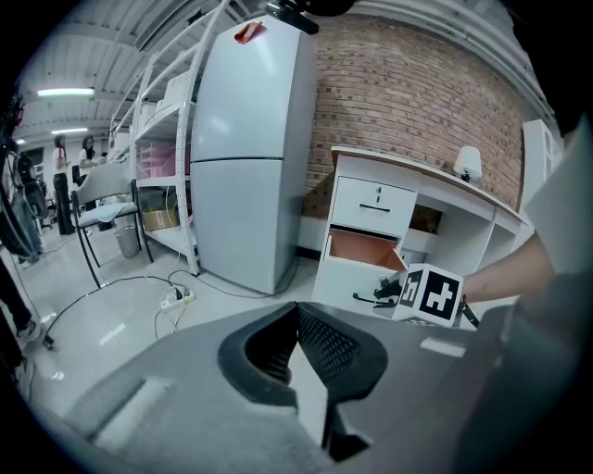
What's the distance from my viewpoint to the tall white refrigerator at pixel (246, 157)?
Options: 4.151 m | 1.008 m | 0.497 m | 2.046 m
0.497 m
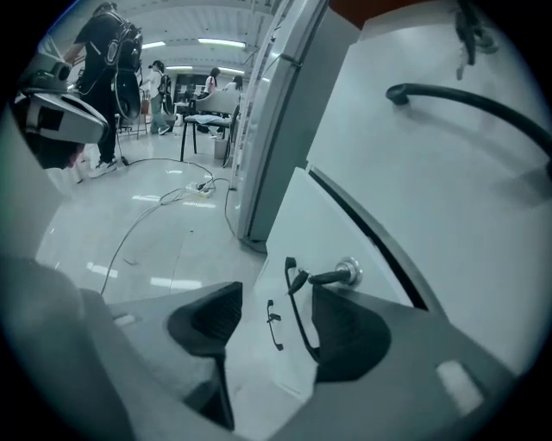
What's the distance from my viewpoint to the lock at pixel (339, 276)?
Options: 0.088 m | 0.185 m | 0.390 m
0.088 m
